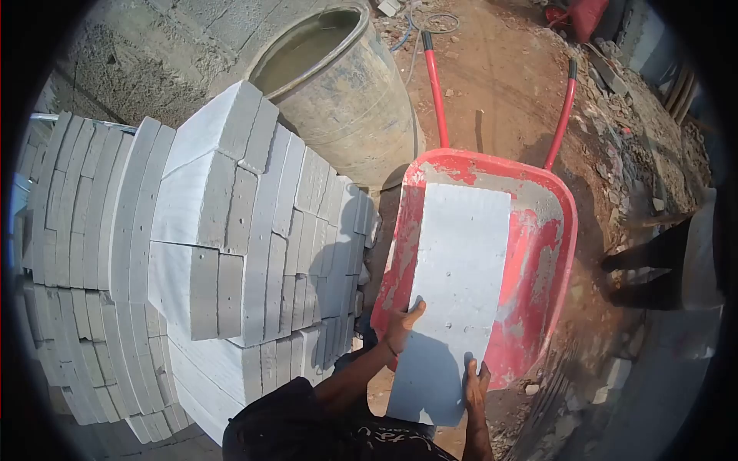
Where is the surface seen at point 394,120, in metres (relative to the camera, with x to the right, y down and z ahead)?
(0.088, -0.469, 0.870)

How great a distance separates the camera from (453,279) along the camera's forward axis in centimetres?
47.5

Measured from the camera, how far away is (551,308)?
0.609 meters

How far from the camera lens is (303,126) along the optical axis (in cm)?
71.7

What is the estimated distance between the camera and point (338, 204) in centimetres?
92.8

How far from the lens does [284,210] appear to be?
24.31 inches

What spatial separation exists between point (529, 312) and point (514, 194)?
0.441 metres

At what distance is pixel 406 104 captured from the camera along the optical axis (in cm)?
89.2

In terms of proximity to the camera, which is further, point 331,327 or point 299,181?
point 331,327

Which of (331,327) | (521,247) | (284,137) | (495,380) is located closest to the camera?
(284,137)

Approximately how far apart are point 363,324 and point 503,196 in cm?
101.6

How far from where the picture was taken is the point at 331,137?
80.6 centimetres

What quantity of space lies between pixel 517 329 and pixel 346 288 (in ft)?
2.507

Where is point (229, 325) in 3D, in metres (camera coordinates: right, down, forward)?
(-0.329, 0.204, 0.443)

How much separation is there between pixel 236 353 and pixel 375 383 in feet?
3.087

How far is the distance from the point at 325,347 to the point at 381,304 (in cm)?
34.2

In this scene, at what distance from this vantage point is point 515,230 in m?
0.783

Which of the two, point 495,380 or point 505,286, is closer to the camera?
point 495,380

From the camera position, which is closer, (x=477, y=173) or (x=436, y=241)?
(x=436, y=241)

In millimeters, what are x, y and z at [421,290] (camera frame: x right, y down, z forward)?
(104, 113, 489)

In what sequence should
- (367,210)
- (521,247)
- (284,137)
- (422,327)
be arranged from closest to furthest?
1. (422,327)
2. (284,137)
3. (521,247)
4. (367,210)

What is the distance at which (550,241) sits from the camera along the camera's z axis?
67.6 cm

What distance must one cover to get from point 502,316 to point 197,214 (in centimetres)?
102.1
